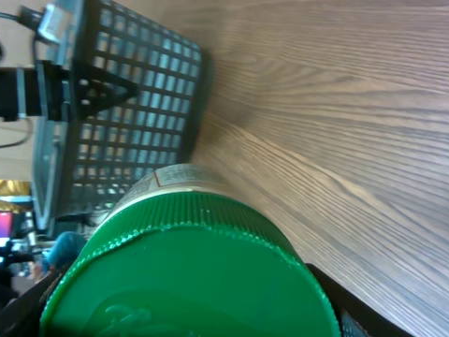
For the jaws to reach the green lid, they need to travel 1mm left, 25mm up and 22mm back.
